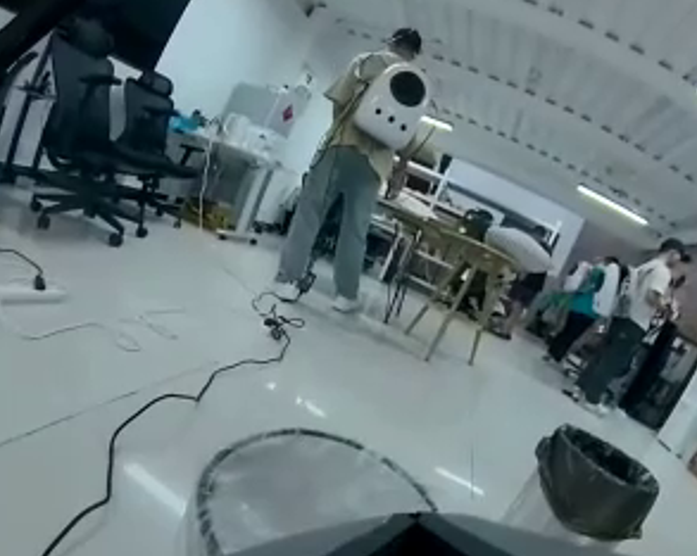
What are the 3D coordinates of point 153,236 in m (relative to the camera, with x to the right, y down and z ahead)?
(-1.205, -0.281, 2.201)

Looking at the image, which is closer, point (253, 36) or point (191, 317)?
point (191, 317)

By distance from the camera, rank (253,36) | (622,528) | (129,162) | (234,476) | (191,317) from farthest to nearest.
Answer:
(253,36) → (129,162) → (191,317) → (622,528) → (234,476)

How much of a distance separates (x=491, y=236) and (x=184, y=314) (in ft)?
4.889

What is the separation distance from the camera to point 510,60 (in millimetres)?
3483

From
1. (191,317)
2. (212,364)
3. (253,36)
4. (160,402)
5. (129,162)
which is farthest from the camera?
(253,36)

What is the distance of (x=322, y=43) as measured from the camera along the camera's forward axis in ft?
14.516

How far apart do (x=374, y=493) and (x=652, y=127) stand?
4473mm

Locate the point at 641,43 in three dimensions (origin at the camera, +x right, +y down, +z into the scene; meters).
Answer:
(2.251, -2.095, 2.191)

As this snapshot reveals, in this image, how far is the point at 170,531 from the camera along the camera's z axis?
44.1 centimetres

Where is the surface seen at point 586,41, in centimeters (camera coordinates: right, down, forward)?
(195.3, -221.8, 255.7)

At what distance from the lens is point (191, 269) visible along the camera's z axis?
6.047 feet

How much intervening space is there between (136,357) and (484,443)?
1.120m

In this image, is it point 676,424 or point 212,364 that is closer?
point 212,364

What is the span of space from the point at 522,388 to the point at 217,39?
4.065 meters

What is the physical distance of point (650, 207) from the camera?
14.124 ft

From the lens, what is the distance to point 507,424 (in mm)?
1384

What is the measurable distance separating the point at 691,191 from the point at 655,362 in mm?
2338

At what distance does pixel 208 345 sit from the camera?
1.101m

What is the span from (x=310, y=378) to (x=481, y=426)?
0.706m

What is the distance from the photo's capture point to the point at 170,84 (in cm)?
281.8

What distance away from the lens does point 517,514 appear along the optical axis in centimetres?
59.1

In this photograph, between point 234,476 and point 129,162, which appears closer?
point 234,476
